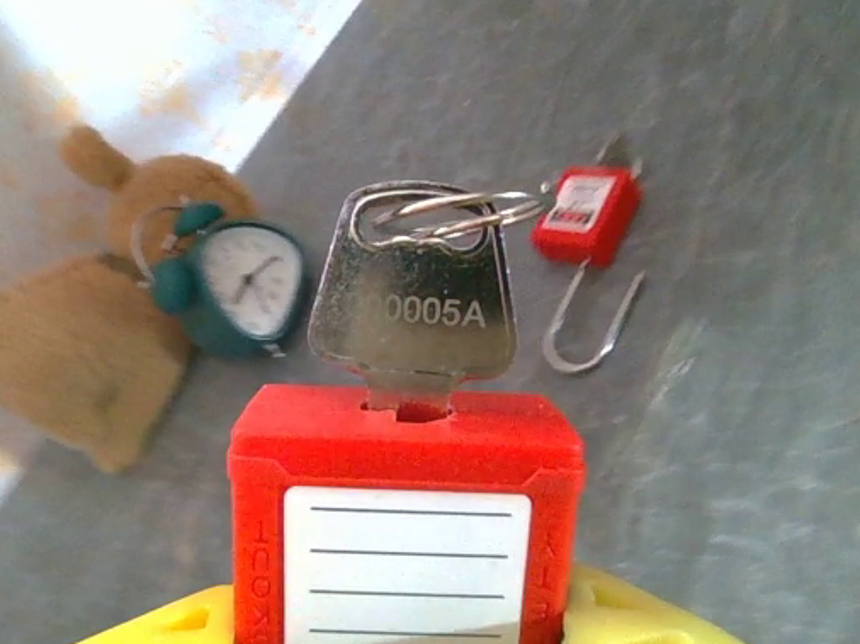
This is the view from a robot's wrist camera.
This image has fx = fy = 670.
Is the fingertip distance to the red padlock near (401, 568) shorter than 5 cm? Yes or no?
yes
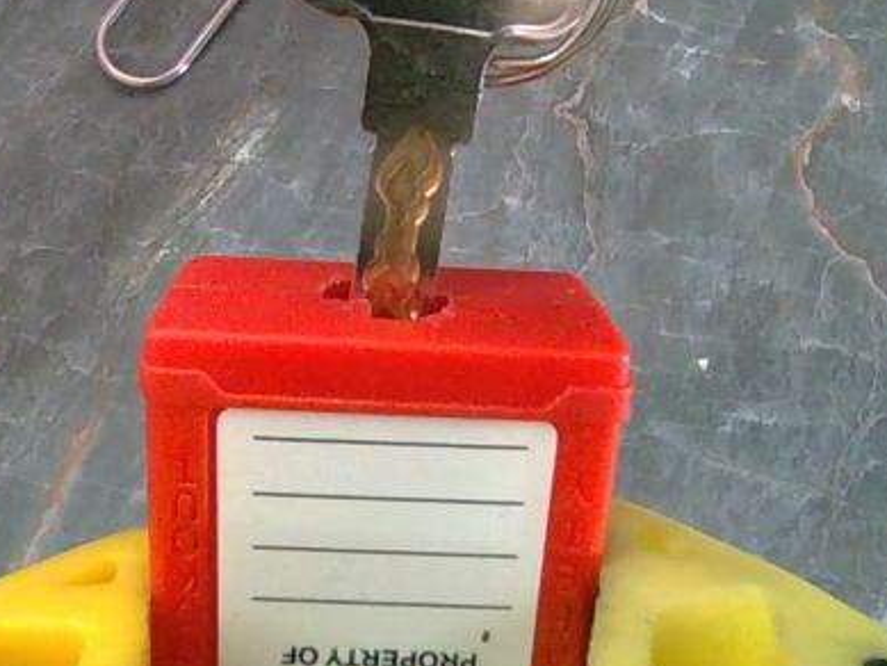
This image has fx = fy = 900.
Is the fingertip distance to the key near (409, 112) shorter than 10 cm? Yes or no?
yes
